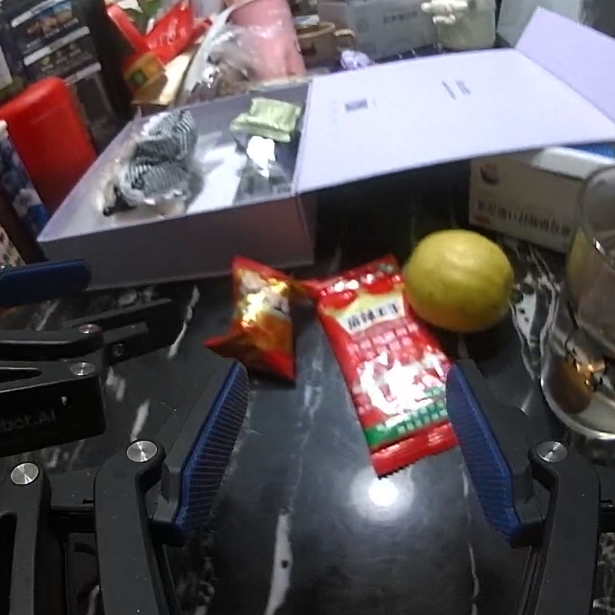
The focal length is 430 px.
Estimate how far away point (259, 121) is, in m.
0.34
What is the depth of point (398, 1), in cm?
59.7
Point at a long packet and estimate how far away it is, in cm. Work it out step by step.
Pixel: (391, 361)
Endpoints: (343, 378), (435, 337)
Span in the image = √((435 − 343)² + (378 − 337)²) = 101 px
True span ≈ 5.3 cm
Depth = focal length × true span ÷ span in the image = 430 × 5.3 ÷ 101 = 22.6 cm
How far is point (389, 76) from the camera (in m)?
0.38
